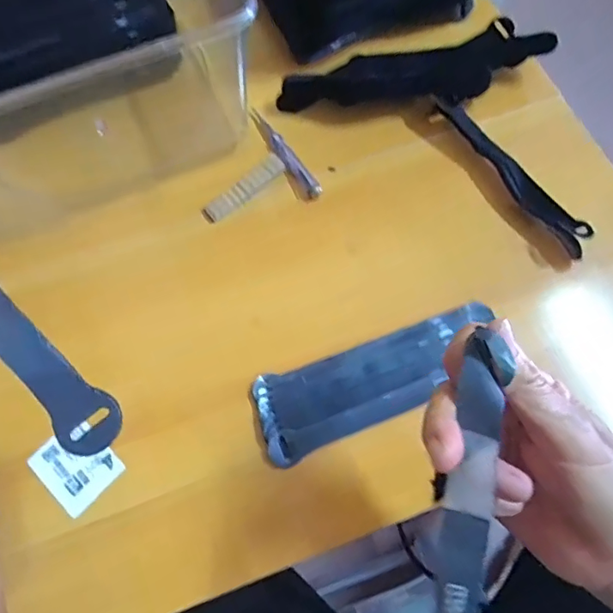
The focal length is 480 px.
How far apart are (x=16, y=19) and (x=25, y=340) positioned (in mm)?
359

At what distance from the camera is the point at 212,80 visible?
49.8 cm

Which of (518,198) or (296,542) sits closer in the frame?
(296,542)

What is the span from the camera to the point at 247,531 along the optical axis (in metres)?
0.349

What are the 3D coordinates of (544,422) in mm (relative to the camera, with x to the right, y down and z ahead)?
(101, 49, 205)

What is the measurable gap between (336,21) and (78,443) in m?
0.477

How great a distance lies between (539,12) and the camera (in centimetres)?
155.3

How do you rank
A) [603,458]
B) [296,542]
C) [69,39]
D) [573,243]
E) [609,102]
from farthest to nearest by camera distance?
[609,102], [69,39], [573,243], [296,542], [603,458]

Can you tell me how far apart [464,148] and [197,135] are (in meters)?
0.258

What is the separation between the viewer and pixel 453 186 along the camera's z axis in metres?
0.449

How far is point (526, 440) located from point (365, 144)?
342 millimetres

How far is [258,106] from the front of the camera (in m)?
0.491

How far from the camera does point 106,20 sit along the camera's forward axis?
0.447 meters

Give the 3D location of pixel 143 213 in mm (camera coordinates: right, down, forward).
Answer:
(-164, -94, 489)

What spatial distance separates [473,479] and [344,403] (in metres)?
0.179

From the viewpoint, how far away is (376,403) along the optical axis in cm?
37.1

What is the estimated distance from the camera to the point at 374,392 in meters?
0.373

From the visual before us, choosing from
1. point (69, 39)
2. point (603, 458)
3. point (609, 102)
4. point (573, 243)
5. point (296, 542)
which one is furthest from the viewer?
point (609, 102)

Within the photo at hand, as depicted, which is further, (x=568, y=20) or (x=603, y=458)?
(x=568, y=20)

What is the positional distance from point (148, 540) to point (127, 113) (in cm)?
39.5

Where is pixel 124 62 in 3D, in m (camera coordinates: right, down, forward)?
(-0.123, -0.165, 0.327)

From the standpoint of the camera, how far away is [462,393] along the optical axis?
209 millimetres
